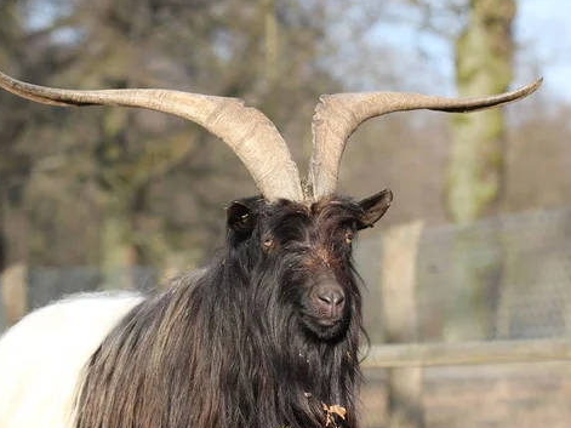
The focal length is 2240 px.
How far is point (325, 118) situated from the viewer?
34.0 feet

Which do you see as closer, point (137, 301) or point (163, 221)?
point (137, 301)

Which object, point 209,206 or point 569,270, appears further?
point 209,206

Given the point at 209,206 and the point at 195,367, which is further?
the point at 209,206

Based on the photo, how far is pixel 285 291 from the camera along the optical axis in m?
9.23

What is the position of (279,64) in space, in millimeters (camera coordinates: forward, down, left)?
(40683, -2706, 110)

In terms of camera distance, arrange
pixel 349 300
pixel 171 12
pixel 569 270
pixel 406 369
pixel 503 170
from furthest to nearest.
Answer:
pixel 171 12 → pixel 503 170 → pixel 569 270 → pixel 406 369 → pixel 349 300

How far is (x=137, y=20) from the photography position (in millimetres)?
40216

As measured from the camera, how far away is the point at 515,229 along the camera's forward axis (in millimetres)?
22247

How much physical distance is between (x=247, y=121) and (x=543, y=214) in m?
12.9

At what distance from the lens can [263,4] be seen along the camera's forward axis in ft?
132

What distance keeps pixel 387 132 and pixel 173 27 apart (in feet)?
68.0

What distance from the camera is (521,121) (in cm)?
7286

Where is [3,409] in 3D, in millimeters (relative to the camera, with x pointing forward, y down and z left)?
(11074, 964, 1395)

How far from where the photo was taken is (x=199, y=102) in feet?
33.6

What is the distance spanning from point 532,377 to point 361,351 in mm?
12051

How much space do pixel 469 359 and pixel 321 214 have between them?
5.18 m

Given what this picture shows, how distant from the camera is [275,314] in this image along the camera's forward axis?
9.26 m

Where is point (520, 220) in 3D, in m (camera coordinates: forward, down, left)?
(22.26, 0.06, -2.34)

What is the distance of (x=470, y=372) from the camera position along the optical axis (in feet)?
83.3

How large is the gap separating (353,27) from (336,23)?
284cm

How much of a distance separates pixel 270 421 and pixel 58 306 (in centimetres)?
307

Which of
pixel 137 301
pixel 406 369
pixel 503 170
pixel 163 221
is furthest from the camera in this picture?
pixel 163 221
